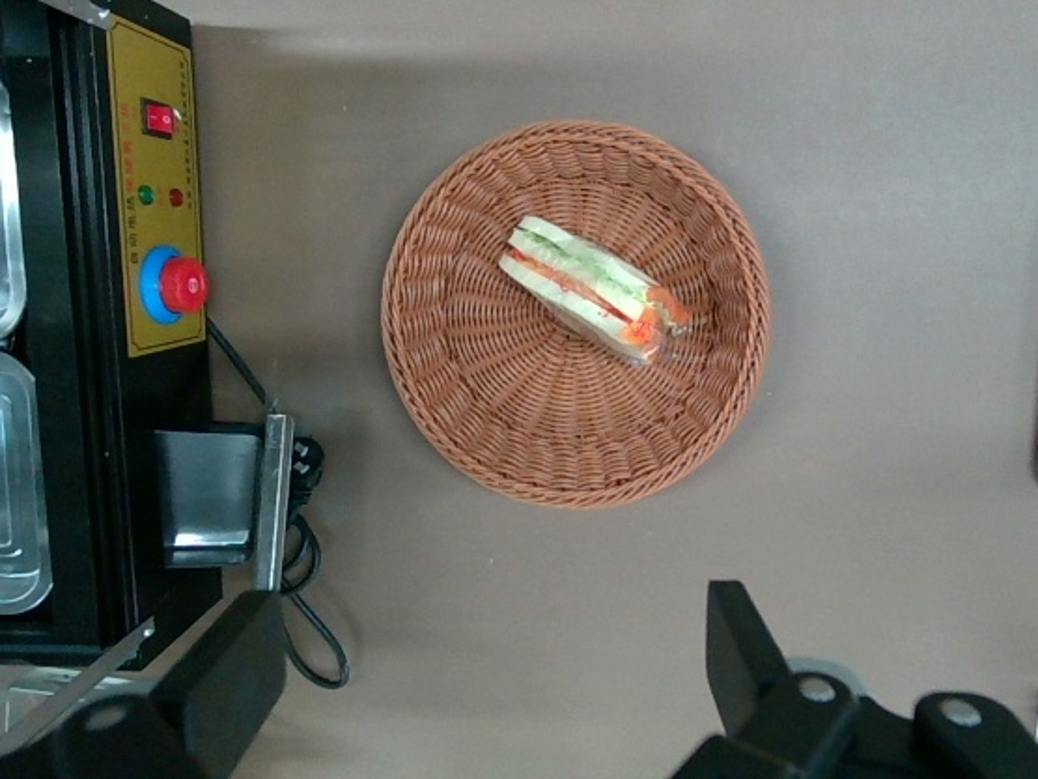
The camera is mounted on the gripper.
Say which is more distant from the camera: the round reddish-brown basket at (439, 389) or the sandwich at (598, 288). The round reddish-brown basket.
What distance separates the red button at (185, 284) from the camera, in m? 0.527 m.
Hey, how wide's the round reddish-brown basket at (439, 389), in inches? 11.5 in.
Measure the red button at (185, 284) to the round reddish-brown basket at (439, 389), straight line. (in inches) 7.8 in.
